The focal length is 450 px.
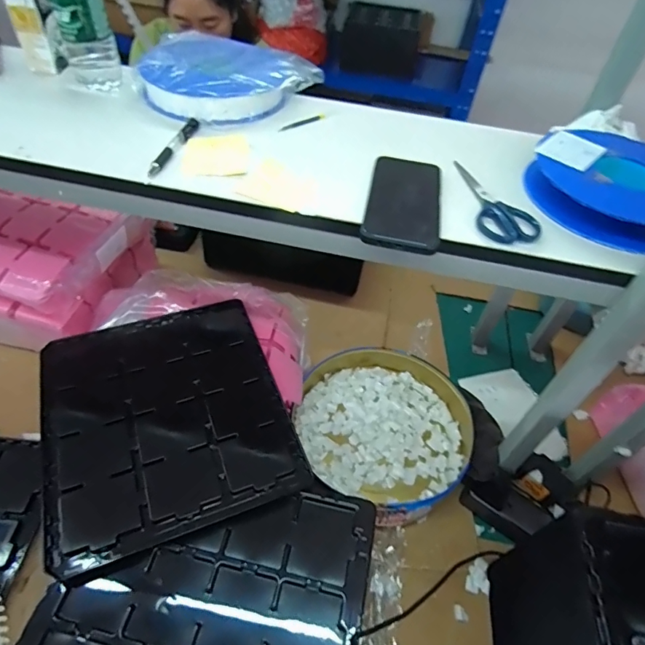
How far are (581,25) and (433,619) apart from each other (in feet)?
8.393

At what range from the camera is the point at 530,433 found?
2.086ft

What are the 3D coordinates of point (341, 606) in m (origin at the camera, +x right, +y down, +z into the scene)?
(0.022, 0.340, 0.540)

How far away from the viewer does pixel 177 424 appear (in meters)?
0.660

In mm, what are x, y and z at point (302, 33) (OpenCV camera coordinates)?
(-85, -1217, 1868)

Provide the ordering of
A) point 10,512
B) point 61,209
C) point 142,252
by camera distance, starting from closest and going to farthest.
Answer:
point 10,512 < point 61,209 < point 142,252

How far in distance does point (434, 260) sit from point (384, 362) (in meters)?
0.390

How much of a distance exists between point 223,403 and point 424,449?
354 mm

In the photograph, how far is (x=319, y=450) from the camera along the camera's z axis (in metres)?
0.765

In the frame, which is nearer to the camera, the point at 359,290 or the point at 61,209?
the point at 61,209

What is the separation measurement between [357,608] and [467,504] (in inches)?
11.48

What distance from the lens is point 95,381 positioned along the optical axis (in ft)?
2.254

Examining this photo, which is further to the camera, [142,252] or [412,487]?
[142,252]

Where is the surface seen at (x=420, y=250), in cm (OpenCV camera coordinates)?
(9.7, -7.2, 44.6)

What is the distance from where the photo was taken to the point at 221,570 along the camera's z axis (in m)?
0.557

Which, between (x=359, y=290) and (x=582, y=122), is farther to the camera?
(x=359, y=290)

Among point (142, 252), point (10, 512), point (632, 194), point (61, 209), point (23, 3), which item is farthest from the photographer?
point (142, 252)

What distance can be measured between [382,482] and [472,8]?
7.552 ft

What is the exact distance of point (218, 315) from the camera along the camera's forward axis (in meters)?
0.809

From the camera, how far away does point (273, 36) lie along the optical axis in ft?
6.040

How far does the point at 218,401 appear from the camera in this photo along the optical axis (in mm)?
691

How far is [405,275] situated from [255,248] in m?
0.371

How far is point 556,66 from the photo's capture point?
2251 millimetres
